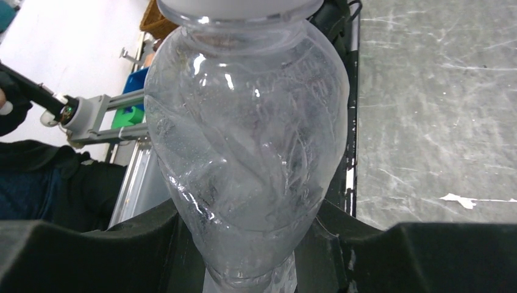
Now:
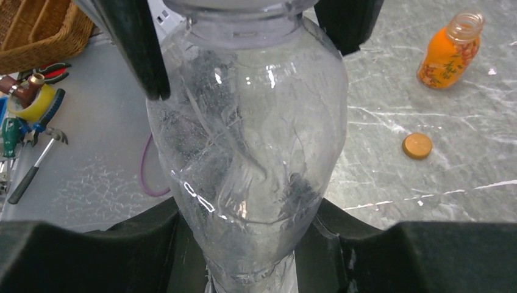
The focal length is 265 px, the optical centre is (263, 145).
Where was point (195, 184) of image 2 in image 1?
moved
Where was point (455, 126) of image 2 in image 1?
out of view
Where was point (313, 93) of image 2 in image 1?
moved
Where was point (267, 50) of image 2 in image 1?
moved
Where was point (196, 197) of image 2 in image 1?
moved
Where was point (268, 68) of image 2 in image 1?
moved
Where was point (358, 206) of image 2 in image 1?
[512, 199]
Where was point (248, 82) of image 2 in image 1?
moved
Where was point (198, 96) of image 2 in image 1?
moved
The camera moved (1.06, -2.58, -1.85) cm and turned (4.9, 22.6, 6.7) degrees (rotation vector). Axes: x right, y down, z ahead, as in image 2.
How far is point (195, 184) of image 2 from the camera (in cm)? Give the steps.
In image 1: it moved, so can't triangulate
Estimated depth ≈ 7.8 cm
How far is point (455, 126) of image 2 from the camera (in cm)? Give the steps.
In image 1: out of view, so can't triangulate
Estimated depth ≈ 41.1 cm
